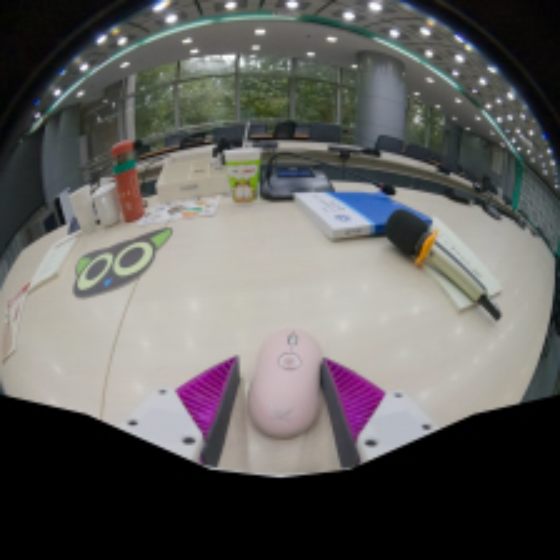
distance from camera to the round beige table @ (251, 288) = 28.1 centimeters
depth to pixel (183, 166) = 56.1 centimeters
